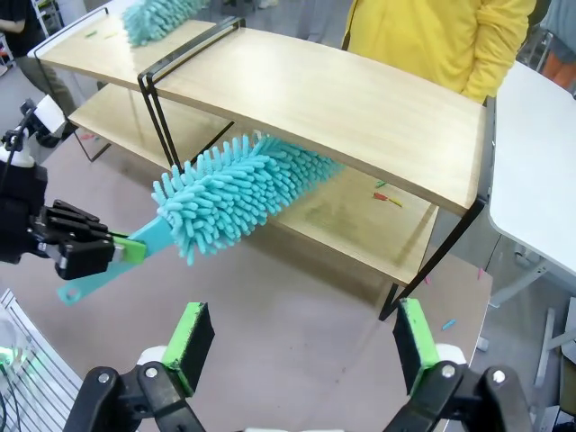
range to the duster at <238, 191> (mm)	346
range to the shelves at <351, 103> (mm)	349
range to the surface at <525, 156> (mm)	813
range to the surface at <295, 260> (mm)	623
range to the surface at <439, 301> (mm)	578
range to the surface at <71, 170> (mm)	743
